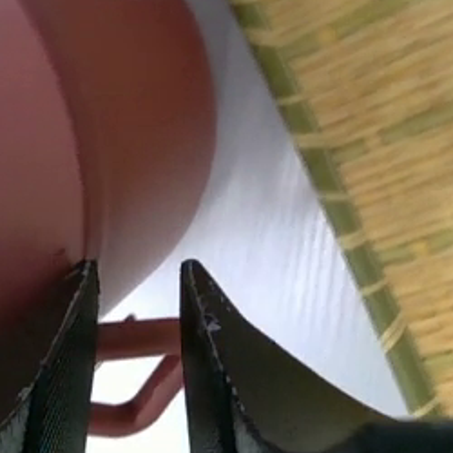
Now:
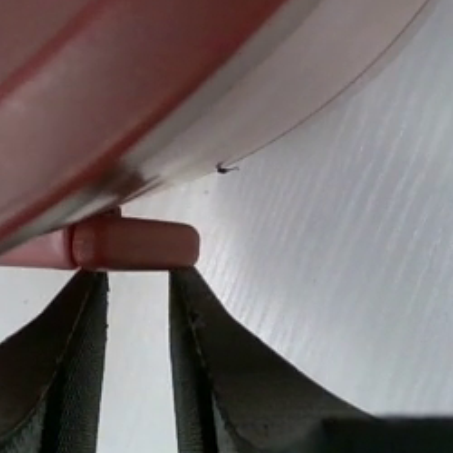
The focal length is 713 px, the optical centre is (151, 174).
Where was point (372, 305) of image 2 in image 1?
hidden
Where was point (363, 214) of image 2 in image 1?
hidden
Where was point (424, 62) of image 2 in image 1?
[219, 212]
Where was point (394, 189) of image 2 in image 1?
hidden
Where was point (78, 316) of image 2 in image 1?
on the gripper
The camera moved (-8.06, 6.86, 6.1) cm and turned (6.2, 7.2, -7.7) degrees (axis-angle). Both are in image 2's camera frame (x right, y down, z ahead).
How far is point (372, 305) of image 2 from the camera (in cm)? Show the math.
Match in image 1: hidden, so can't triangulate
Depth ≈ 19.2 cm
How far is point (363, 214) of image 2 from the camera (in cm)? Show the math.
Match in image 1: hidden, so can't triangulate
Depth ≈ 19.0 cm
